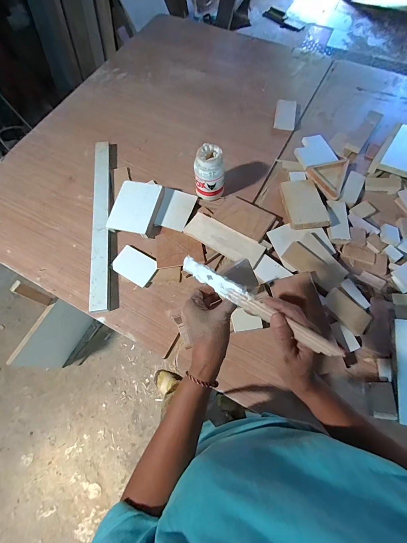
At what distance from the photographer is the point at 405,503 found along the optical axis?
213mm

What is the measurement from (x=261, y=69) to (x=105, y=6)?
1.454 meters

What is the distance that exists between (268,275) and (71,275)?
19.35 inches

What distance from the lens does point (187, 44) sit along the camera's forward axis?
1.147m

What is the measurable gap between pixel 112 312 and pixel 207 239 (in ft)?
0.961

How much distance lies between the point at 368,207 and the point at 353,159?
20.1 cm

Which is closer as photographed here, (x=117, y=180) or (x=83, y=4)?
(x=117, y=180)

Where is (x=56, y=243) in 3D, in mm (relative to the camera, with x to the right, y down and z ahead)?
(-396, -76, 695)

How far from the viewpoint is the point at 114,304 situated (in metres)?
0.617

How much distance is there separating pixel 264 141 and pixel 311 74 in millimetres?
399

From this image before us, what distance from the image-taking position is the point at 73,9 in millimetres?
1723

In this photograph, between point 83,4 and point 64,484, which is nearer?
point 64,484

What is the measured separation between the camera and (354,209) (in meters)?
0.691

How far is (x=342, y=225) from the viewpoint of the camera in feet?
2.188

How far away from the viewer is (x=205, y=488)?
0.240 m

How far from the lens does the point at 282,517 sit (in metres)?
0.207

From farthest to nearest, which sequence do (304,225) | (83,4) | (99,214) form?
1. (83,4)
2. (99,214)
3. (304,225)

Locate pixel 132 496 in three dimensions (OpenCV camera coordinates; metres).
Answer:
(-0.076, 0.240, 0.276)

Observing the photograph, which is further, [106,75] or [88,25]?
[88,25]

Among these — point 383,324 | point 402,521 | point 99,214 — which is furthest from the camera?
point 99,214

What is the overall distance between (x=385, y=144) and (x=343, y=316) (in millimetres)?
559

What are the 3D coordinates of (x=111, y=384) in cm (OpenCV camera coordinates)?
(-44.6, 54.9, 125.6)

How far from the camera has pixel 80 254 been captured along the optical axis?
2.241ft
